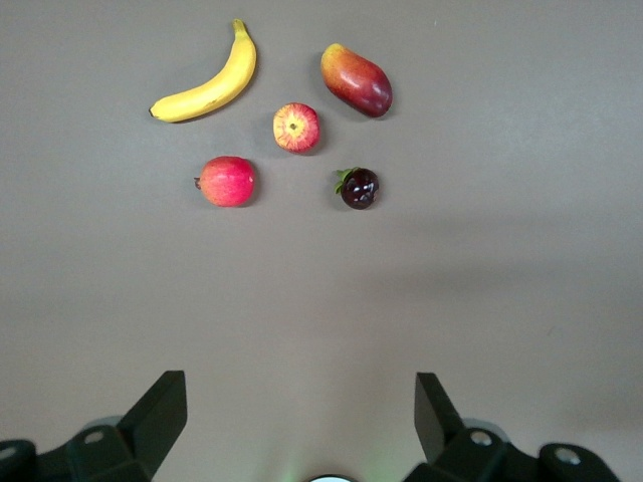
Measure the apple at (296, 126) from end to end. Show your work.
Physical size ≈ 6.8 cm
Edges: (296, 102), (296, 153)
Apparent size = 153 - 102 = 51 px
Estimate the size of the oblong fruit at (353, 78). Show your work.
Physical size ≈ 11.2 cm
Edges: (322, 61), (391, 100)
Apparent size = sqrt((391 - 322)^2 + (100 - 61)^2) = 79 px
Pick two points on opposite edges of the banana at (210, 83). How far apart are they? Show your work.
Physical size ≈ 16.5 cm
Edges: (174, 122), (251, 40)
Apparent size = sqrt((251 - 174)^2 + (122 - 40)^2) = 112 px
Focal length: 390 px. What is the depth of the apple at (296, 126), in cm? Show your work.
Depth = focal length * physical size / apparent size = 390 * 6.8 / 51 = 52.0 cm
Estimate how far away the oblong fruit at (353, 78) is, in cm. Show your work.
Depth = focal length * physical size / apparent size = 390 * 11.2 / 79 = 55.3 cm
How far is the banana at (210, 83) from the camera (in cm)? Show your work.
Depth = focal length * physical size / apparent size = 390 * 16.5 / 112 = 57.5 cm
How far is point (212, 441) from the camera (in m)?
0.704
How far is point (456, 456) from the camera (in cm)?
9.7
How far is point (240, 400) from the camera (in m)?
0.688
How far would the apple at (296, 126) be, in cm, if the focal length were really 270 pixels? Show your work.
Depth = focal length * physical size / apparent size = 270 * 6.8 / 51 = 36.0 cm
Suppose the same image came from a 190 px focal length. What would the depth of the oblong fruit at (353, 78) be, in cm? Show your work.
Depth = focal length * physical size / apparent size = 190 * 11.2 / 79 = 26.9 cm
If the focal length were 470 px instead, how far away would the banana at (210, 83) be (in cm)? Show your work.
Depth = focal length * physical size / apparent size = 470 * 16.5 / 112 = 69.2 cm
